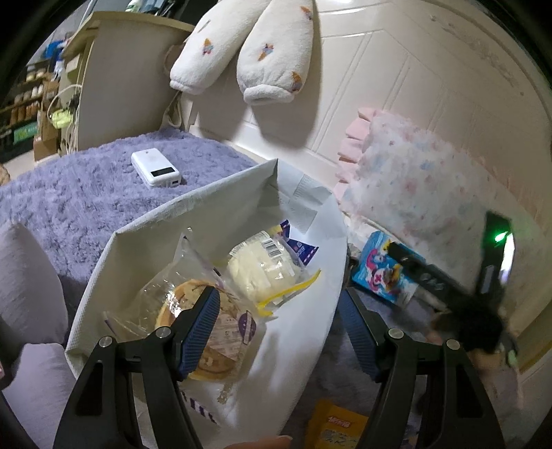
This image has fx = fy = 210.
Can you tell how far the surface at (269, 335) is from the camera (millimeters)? 185 millimeters
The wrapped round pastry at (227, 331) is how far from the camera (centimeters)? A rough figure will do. 15 centimeters
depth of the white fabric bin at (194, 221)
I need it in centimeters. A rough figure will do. 19 centimeters
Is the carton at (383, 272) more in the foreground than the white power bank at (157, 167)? Yep
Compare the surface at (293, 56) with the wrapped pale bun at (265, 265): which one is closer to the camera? The wrapped pale bun at (265, 265)
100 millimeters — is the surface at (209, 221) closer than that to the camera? Nope
